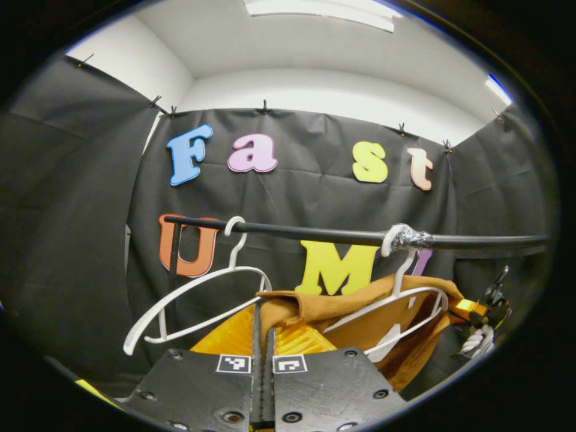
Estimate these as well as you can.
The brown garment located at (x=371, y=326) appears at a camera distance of 6.3in.
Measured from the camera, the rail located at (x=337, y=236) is 8.0in away.
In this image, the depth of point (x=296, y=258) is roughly 27.6in.
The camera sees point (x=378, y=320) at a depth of 6.3in.
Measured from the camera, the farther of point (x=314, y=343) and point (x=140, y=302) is point (x=140, y=302).
